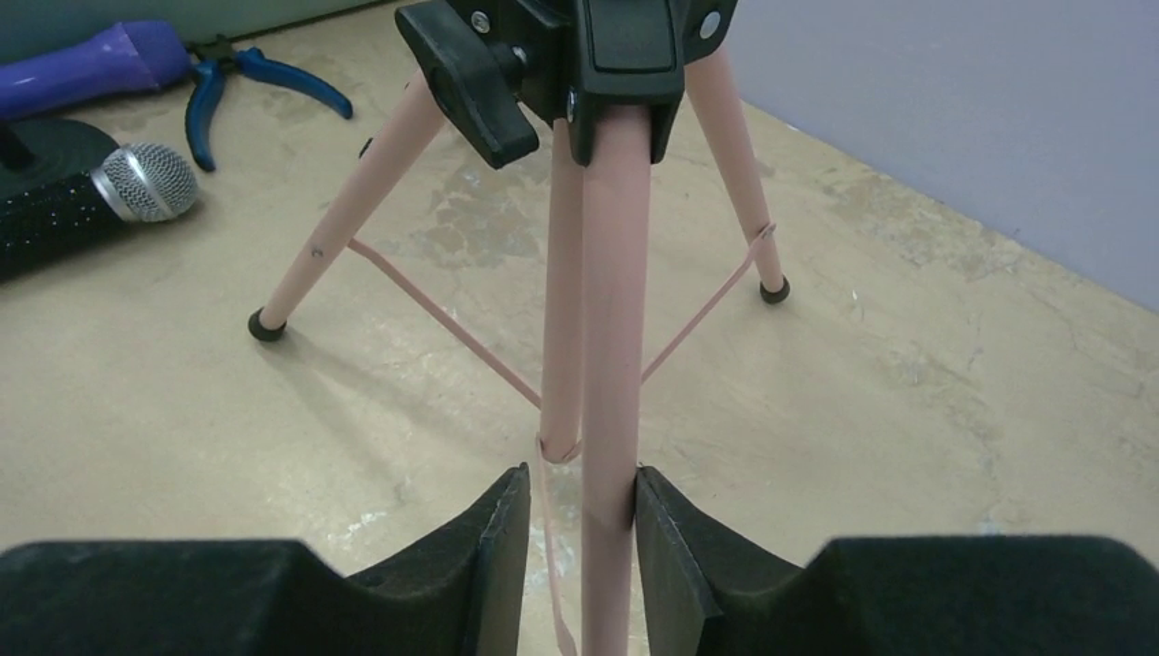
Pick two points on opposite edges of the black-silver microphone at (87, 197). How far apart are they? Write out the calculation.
Real size: about 4.1 cm
Endpoints: (79, 173), (102, 238)
Size in the image = sqrt((102 - 79)^2 + (238 - 173)^2) = 69 px
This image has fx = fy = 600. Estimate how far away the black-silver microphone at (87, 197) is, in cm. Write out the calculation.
Distance = focal length * real size / size in the image = 600 * 4.1 / 69 = 35.7 cm
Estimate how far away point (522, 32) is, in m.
0.137
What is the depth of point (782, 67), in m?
0.505
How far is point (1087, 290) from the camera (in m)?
0.451
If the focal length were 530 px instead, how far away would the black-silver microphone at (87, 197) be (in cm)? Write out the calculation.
Distance = focal length * real size / size in the image = 530 * 4.1 / 69 = 31.5 cm
